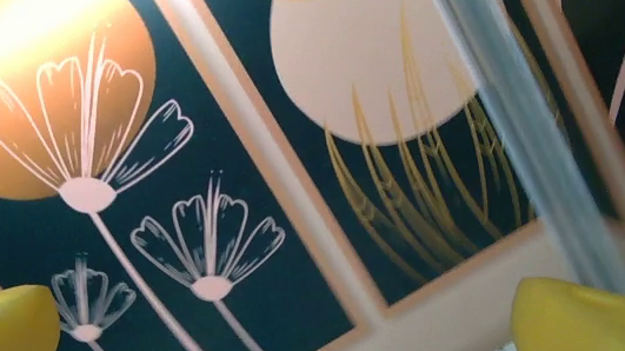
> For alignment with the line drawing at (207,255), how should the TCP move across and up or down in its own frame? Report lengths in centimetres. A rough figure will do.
left 7 cm and down 28 cm
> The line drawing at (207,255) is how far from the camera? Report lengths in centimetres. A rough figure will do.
52 cm
